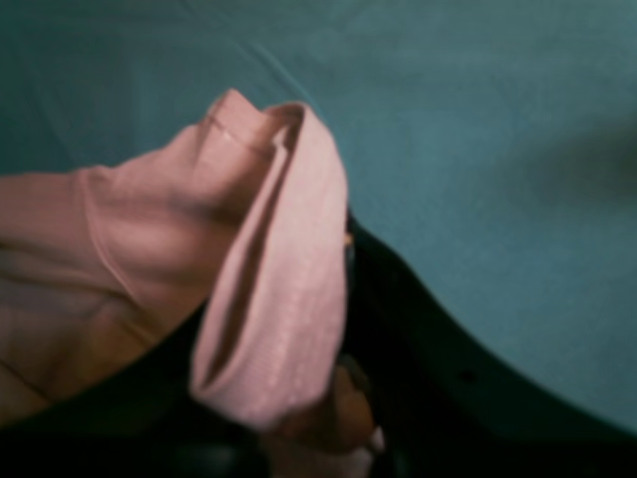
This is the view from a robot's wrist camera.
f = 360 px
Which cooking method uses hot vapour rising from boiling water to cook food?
Steaming
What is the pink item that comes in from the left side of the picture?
A piece of fabric, likely clothing
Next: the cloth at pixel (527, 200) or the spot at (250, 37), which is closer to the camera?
The cloth at pixel (527, 200).
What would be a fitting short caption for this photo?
Gripper handling pink fabric
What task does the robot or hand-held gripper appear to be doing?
It seems to be picking up or folding a soft fabric item.
